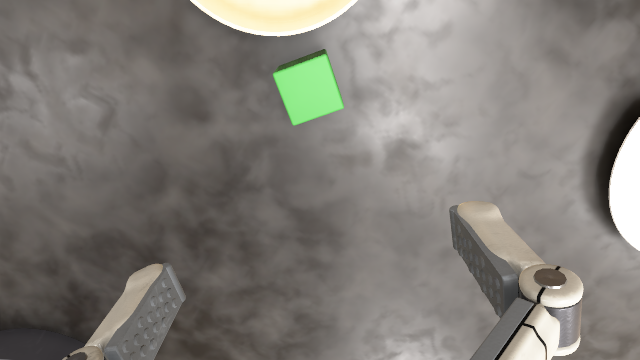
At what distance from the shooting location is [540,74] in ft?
1.09

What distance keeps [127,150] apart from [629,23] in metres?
0.45

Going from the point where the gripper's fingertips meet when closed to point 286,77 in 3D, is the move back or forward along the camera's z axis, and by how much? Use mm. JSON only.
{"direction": "forward", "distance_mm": 162}

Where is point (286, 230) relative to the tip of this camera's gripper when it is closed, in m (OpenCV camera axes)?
(-0.032, 0.028, 0.268)

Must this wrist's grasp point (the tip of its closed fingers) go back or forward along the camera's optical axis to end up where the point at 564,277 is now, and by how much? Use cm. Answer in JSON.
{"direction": "back", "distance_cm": 4.6}

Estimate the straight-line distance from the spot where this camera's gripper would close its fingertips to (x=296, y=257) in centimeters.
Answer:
28.8

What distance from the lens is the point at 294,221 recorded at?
39.1 cm

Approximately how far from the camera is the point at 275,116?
13.64 inches

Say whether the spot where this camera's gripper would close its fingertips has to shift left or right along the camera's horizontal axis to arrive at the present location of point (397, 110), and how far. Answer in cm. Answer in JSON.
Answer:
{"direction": "right", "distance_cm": 7.3}

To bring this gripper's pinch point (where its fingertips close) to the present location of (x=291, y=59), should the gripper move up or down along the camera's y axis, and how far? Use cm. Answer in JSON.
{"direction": "up", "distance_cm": 12.7}

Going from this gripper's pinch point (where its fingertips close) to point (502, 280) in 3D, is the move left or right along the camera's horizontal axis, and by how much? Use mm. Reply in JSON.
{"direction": "right", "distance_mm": 45}

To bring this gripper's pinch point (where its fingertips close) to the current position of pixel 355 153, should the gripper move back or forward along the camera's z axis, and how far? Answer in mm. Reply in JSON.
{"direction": "forward", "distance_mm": 234}

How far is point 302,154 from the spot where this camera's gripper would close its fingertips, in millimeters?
239

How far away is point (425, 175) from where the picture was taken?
0.37 m

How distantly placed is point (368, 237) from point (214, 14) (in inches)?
9.93

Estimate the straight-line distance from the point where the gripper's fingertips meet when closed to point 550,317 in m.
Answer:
0.07

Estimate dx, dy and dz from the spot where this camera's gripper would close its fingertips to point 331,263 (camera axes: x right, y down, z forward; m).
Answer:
(0.016, 0.066, 0.285)

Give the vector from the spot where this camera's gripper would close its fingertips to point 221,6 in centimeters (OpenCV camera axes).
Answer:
(-6.9, -15.2, 15.3)

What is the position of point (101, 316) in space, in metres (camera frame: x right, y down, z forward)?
(-0.253, 0.158, 0.442)

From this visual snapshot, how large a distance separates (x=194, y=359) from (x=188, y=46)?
0.37 metres
